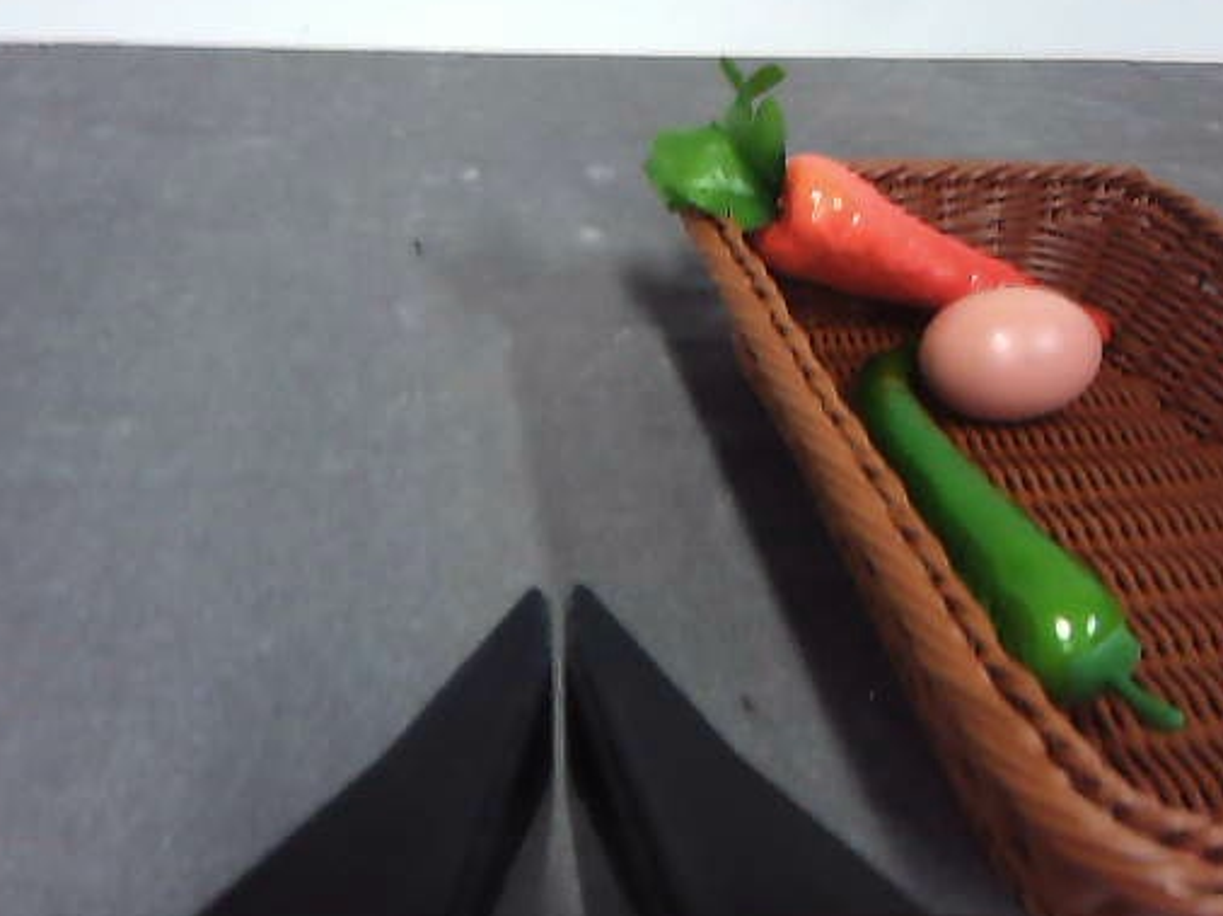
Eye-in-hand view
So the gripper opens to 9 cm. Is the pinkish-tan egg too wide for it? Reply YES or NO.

NO

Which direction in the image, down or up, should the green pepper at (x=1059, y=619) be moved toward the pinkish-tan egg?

up

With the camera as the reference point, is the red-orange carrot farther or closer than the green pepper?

farther

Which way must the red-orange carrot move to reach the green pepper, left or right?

right

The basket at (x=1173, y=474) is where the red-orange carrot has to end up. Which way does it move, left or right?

right

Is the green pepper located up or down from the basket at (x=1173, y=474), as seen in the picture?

down

